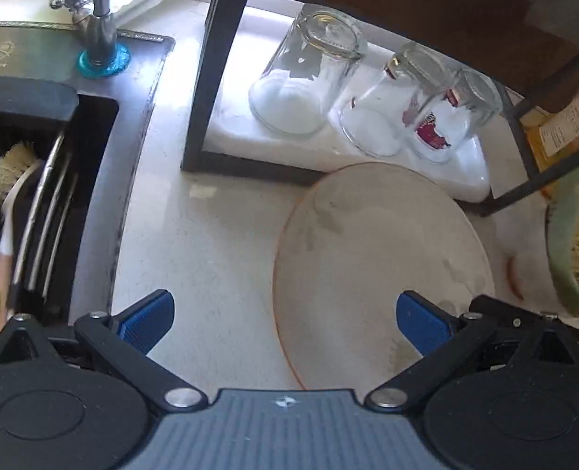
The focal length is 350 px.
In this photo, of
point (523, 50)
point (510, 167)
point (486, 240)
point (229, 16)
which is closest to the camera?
point (229, 16)

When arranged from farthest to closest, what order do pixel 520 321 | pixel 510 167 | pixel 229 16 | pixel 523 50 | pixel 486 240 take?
pixel 510 167 > pixel 486 240 > pixel 523 50 > pixel 520 321 > pixel 229 16

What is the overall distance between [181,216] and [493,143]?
1.193 feet

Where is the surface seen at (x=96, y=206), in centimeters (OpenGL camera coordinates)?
(-11.8, 1.6, -19.2)

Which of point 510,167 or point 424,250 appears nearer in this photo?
point 424,250

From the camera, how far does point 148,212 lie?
0.204 meters

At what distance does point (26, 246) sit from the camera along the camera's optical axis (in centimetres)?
17.8

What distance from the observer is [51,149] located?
0.203 m

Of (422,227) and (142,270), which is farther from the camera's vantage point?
(422,227)

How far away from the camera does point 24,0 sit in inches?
7.96

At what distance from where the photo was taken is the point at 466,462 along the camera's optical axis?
4.1 centimetres

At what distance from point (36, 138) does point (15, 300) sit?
122mm

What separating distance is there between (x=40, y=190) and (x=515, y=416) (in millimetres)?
258

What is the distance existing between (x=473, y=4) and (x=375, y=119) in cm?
12.8

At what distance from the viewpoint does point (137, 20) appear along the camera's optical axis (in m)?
0.242

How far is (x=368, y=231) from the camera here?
0.254m

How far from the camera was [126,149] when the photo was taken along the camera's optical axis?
8.24 inches

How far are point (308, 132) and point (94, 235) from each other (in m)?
0.163

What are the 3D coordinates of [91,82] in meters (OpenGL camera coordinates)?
(-0.146, 0.110, -0.212)

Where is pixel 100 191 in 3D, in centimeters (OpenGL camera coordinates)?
(-11.7, 2.6, -19.5)

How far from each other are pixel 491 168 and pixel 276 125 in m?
0.261

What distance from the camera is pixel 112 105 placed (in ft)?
0.706

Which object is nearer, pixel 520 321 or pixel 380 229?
pixel 520 321
